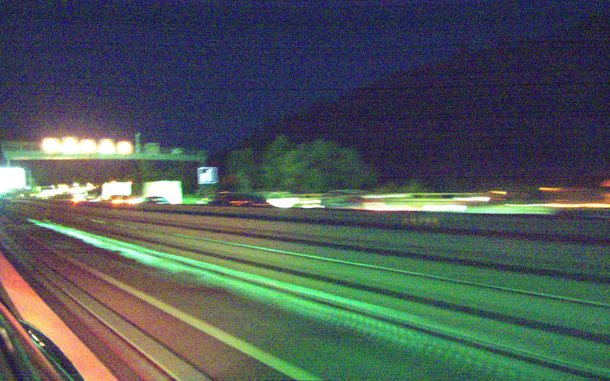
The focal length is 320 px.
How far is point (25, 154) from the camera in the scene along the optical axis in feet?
114

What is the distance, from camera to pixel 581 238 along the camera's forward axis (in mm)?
1688

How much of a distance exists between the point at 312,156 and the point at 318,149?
1.93 metres

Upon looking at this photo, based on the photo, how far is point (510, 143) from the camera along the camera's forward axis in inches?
2897

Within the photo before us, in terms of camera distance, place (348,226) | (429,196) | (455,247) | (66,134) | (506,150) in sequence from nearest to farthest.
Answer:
(455,247)
(348,226)
(429,196)
(66,134)
(506,150)

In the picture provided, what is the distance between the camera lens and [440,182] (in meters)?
64.6

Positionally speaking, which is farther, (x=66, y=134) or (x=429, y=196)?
(x=66, y=134)

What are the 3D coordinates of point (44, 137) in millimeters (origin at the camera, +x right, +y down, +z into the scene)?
(-28756, -5716, 35569)

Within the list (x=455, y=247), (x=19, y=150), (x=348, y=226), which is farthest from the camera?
(x=19, y=150)

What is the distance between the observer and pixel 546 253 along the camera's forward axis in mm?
1807

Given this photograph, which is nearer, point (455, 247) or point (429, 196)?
point (455, 247)

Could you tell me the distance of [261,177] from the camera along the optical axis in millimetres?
47605

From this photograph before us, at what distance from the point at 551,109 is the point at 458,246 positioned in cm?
7431

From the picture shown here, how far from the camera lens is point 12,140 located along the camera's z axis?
1346 inches

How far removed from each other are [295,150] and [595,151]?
3977cm

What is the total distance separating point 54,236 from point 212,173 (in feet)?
134

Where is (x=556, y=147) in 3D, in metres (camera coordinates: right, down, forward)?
(49.93, -8.00, 61.76)

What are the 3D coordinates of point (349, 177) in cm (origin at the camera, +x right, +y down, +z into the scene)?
(550, -124, 3566)

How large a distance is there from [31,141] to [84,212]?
122 ft

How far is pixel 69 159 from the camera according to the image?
37456 millimetres

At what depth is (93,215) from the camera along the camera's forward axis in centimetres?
729

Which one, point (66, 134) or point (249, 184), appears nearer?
point (66, 134)

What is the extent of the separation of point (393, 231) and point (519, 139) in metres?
77.6
